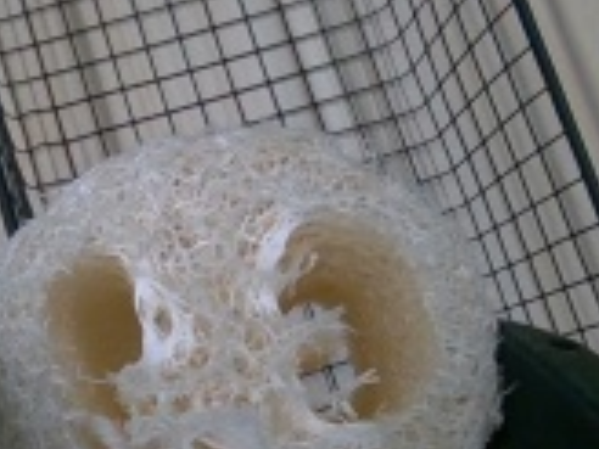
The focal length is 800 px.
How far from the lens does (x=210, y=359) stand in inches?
3.15

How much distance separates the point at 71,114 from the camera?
11.03 inches

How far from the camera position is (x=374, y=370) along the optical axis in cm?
8.8

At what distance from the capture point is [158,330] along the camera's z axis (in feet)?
0.265

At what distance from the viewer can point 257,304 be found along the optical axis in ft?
0.271

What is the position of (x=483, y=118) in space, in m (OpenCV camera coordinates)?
(0.063, -0.037, 0.305)

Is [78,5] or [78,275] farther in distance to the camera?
[78,5]

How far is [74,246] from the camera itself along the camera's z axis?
0.083m

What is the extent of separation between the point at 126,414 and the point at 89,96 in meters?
0.221

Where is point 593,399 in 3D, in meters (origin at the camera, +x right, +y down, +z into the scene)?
(0.028, 0.017, 0.082)

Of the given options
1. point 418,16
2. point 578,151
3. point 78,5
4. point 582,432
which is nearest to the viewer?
point 582,432

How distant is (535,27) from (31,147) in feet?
0.532

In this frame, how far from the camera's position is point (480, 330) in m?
0.091

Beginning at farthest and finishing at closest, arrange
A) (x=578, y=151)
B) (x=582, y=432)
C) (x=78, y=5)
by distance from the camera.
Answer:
(x=78, y=5)
(x=578, y=151)
(x=582, y=432)

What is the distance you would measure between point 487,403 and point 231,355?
2.9cm

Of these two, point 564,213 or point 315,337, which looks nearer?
point 315,337

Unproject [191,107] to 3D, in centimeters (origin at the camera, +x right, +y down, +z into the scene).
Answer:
(-3.9, -4.2, 28.8)

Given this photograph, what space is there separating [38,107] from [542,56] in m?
0.163

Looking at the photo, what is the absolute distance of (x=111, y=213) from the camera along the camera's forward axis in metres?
0.084

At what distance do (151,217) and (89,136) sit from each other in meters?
0.206

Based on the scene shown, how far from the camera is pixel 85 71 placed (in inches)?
11.22

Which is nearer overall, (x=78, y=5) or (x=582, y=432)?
(x=582, y=432)

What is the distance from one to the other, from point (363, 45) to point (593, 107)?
0.085 m
